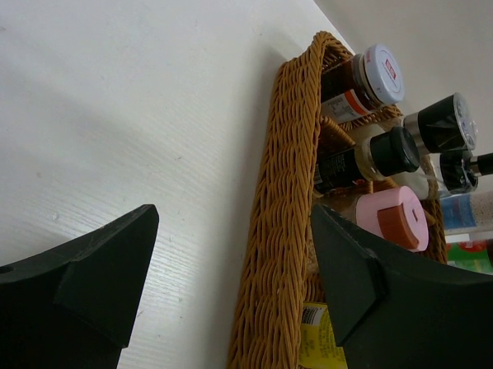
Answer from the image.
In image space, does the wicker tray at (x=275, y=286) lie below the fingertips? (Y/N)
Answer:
Y.
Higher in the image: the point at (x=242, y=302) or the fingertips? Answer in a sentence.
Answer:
The fingertips are higher in the image.
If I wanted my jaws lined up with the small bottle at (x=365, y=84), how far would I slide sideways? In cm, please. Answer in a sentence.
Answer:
Seen from the wrist camera, the small bottle at (x=365, y=84) is offset from the fingertips by 12.2 centimetres to the right.
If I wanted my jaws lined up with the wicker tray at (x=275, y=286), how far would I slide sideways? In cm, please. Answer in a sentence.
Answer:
Seen from the wrist camera, the wicker tray is offset from the fingertips by 2.7 centimetres to the right.
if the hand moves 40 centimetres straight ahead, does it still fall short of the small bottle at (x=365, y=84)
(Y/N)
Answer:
N
